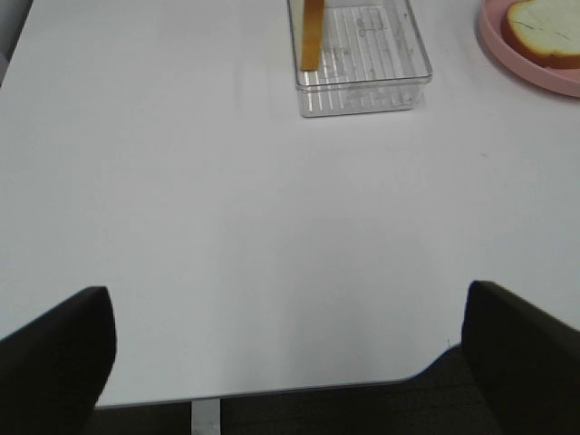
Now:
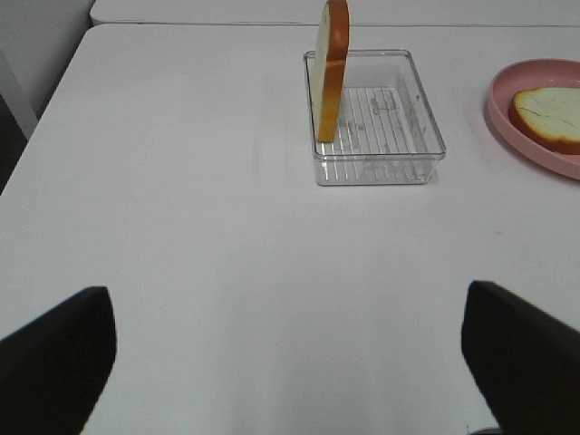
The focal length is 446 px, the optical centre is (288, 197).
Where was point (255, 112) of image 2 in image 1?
[234, 41]
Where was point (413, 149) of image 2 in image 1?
[400, 73]
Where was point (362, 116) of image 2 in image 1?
[347, 39]
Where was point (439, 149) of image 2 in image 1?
[426, 72]
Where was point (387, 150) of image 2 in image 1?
[373, 76]
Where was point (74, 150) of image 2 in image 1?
[49, 93]
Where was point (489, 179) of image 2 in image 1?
[478, 100]
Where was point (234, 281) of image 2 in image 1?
[222, 219]
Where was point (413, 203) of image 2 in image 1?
[400, 130]
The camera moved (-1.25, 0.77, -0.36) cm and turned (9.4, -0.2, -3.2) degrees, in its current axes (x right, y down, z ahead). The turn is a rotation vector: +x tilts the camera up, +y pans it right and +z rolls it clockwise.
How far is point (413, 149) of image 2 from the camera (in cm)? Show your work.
In image 1: (400, 73)
Lens distortion: small
With the camera's turn undone = (400, 73) rotated by (-9.4, 0.2, 3.2) degrees = (403, 155)
Shift in x = 403 − 413 = -10 px
Pixels from centre = 403 − 288 = 115 px
Depth = (focal length × move right − pixels from centre × move ahead) ÷ shift = (446 × (-1.25) − 115 × (-0.36)) ÷ (-10) = (-557.5 − (-41.4)) ÷ (-10) = -516.1 ÷ (-10) = 51.6 cm
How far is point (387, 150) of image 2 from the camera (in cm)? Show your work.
In image 1: (373, 76)
Lens distortion: small
With the camera's turn undone = (373, 76) rotated by (-9.4, 0.2, 3.2) degrees = (377, 157)
Shift in x = 377 − 387 = -10 px
Pixels from centre = 377 − 288 = 89 px
Depth = (focal length × move right − pixels from centre × move ahead) ÷ shift = (446 × (-1.25) − 89 × (-0.36)) ÷ (-10) = (-557.5 − (-32.04)) ÷ (-10) = -525.46 ÷ (-10) = 52.5 cm
